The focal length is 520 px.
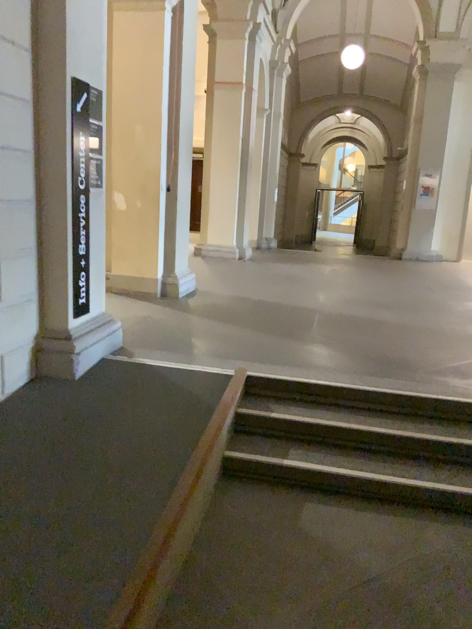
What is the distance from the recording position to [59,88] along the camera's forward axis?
3131 millimetres

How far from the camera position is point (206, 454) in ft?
8.63

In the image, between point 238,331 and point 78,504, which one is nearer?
point 78,504

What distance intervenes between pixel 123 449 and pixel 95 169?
1.90 metres

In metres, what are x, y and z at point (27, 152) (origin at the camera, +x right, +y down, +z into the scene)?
(-1.18, -0.88, 2.97)

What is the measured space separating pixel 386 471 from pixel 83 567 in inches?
69.3

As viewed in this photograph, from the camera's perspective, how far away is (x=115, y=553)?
6.36ft

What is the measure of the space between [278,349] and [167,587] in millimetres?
2329

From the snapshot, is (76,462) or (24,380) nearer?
(76,462)

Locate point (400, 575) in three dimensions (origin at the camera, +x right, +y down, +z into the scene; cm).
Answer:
(73, 118, 230)

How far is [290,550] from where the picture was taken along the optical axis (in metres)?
2.40

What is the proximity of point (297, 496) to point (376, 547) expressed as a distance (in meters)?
0.51

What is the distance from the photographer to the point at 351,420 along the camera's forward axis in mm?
3242

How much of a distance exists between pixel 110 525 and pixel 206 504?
0.70 meters

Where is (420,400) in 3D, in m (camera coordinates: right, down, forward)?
(1.19, 0.60, 3.37)

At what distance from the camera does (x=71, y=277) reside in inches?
134

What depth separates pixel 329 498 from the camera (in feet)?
9.30

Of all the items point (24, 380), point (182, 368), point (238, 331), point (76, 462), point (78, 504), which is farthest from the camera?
point (238, 331)

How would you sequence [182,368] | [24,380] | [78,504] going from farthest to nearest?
[182,368]
[24,380]
[78,504]

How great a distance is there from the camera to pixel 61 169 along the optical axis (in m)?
3.22

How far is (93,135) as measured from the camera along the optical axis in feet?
11.2

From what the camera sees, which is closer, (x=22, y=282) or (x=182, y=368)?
(x=22, y=282)

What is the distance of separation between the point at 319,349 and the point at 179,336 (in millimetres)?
1149
